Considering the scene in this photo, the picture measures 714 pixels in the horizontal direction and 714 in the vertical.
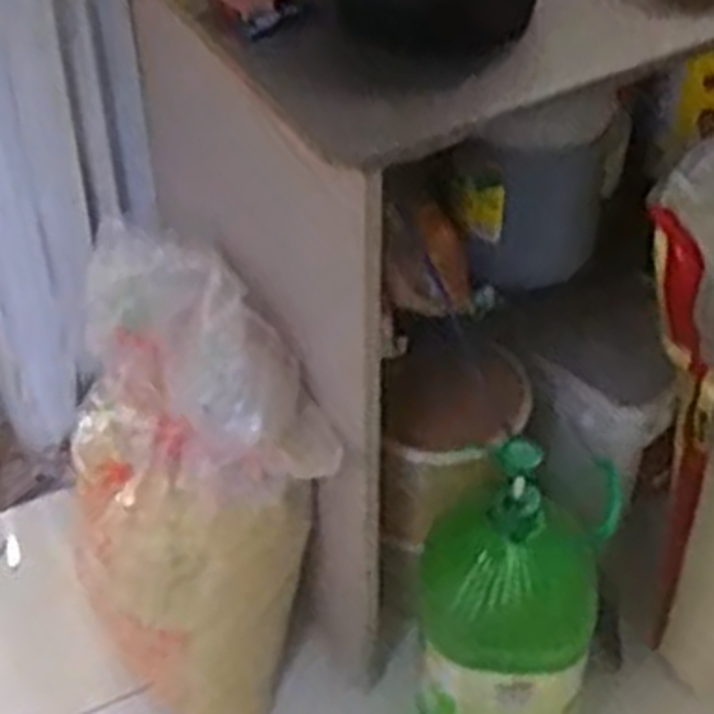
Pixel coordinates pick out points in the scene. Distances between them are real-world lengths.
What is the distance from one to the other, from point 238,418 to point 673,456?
1.961 feet

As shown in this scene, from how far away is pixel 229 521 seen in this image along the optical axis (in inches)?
57.06

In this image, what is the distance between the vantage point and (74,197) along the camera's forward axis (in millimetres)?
1663

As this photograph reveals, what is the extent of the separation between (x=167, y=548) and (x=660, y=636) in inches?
27.16

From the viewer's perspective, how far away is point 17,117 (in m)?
1.665

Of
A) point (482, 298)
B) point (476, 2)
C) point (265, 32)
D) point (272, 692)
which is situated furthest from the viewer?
point (272, 692)

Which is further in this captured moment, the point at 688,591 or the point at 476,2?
the point at 688,591

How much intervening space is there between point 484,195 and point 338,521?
0.425 m

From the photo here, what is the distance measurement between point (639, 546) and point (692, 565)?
11.5 cm

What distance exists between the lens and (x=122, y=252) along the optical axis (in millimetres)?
1434

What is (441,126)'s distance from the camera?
1192 millimetres

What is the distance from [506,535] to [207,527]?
32.5cm

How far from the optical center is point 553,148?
133.6cm

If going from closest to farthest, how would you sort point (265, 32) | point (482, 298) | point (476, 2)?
point (476, 2) < point (265, 32) < point (482, 298)

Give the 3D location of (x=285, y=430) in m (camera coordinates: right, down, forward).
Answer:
(-0.074, 0.076, 1.360)

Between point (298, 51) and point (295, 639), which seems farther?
point (295, 639)

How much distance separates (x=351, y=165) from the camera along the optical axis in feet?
3.778

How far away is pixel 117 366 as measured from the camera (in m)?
1.468

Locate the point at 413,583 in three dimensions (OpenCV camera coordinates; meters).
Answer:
(0.065, 0.264, 1.535)

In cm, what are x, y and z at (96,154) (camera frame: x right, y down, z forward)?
(-32.3, -25.1, 164.0)

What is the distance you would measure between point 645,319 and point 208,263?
0.525 m

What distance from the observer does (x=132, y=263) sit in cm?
143.7
